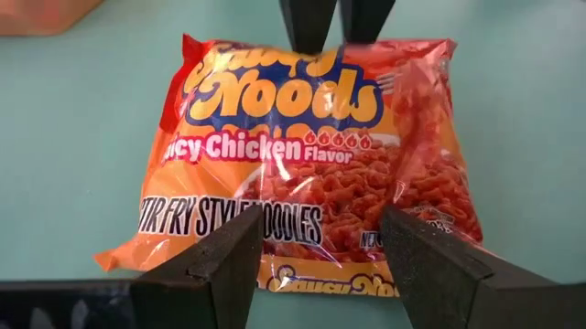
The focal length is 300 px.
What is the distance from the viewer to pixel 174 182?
10.9cm

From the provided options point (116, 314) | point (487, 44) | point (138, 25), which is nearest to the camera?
point (116, 314)

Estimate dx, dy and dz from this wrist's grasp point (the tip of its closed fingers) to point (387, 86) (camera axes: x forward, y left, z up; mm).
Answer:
(0, -24, 49)

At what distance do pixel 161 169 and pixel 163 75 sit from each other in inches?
4.05

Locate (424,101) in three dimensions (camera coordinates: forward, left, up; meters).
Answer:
(0.112, -0.049, 0.025)

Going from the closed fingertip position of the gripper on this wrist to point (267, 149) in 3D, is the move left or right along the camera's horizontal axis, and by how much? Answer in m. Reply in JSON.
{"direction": "left", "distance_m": 0.020}

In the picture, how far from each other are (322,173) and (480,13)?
22.5 centimetres

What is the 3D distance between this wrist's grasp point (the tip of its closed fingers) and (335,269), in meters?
0.019

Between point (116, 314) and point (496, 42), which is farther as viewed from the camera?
point (496, 42)

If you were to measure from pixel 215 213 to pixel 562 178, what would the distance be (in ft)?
0.498

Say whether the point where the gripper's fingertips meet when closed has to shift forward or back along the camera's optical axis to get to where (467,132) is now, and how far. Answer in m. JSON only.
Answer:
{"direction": "forward", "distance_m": 0.041}

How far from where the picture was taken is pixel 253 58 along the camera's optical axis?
117 mm

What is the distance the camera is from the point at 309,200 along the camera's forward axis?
0.100 m

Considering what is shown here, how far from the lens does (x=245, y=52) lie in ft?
0.391

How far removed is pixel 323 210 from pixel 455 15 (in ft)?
0.728

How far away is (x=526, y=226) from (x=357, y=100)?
89mm

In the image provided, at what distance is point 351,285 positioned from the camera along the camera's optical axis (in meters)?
0.098

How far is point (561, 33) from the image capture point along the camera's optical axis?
0.208 metres

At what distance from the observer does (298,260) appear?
9.9cm

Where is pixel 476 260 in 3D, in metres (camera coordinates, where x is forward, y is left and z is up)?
(0.065, -0.040, -0.021)

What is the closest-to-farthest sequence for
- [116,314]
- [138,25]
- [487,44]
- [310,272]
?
[116,314], [310,272], [487,44], [138,25]

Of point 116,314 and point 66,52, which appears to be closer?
point 116,314

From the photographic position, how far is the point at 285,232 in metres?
0.100

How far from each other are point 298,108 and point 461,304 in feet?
0.249

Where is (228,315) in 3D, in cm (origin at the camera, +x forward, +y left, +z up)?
(7.1, 1.6, -3.6)

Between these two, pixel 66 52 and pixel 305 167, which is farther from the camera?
pixel 66 52

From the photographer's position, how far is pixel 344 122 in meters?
0.106
